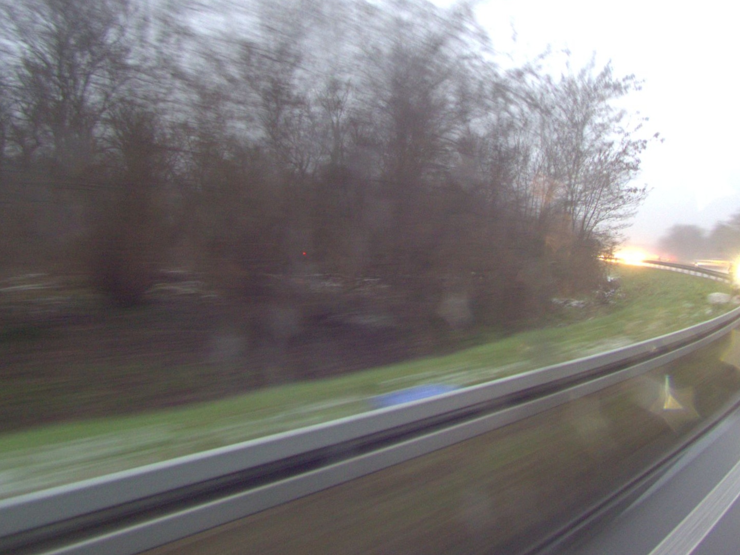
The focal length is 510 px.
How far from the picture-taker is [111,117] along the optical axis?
21.0 ft

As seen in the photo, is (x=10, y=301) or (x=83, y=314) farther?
(x=10, y=301)

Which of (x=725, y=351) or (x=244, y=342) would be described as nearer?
(x=725, y=351)

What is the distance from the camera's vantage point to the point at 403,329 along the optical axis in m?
12.6

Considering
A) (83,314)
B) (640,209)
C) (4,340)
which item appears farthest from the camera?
(640,209)

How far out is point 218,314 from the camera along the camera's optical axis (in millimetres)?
10412

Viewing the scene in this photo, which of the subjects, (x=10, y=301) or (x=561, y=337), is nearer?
(x=561, y=337)

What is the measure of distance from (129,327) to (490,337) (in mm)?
8437

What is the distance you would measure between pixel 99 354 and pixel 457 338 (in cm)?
753

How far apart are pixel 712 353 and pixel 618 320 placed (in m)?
1.54

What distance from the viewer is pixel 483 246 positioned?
50.4 ft

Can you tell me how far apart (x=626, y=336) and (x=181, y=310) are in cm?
981

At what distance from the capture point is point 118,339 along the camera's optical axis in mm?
9868

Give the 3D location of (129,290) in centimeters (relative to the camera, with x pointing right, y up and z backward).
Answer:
(-544, -27, -1196)

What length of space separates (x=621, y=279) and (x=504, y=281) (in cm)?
2341

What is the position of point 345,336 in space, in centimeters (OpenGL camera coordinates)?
(-53, -124, -1139)

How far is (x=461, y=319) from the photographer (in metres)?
14.4

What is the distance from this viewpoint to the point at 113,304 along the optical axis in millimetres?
11980

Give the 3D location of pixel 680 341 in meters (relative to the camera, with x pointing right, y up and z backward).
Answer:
(3.63, -0.71, -5.83)

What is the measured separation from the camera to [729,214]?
931cm

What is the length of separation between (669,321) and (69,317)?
1211cm

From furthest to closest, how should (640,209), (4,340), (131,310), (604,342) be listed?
(640,209) > (131,310) > (4,340) > (604,342)

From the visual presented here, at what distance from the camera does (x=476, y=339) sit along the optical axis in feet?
42.4
